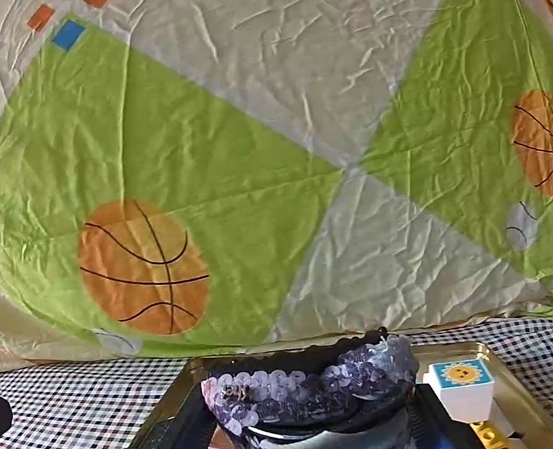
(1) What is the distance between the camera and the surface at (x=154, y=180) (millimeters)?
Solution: 349mm
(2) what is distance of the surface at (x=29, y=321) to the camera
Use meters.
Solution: 0.376m
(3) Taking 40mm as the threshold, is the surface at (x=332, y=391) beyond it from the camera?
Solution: Yep
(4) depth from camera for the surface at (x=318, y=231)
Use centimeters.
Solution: 36.8cm
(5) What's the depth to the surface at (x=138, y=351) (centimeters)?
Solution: 40.2cm
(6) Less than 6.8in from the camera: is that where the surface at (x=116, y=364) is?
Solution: Nope
